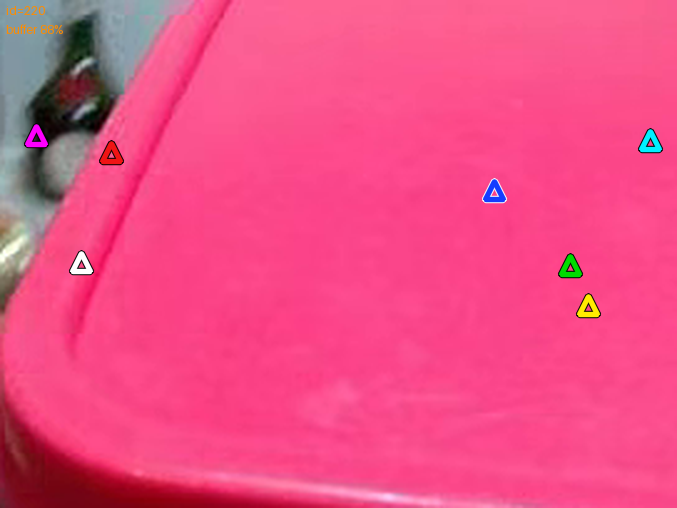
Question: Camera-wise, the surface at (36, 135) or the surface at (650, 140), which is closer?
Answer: the surface at (650, 140)

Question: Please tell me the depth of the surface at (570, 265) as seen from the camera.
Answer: approx. 6.4 centimetres

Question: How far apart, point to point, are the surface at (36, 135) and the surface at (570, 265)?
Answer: approx. 95.9 centimetres

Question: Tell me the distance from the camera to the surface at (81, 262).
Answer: approx. 6.1 centimetres

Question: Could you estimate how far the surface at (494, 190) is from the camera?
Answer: approx. 7.0 centimetres

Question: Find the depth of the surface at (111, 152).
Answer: approx. 6.9 centimetres

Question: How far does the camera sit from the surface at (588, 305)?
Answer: approx. 6.2 centimetres

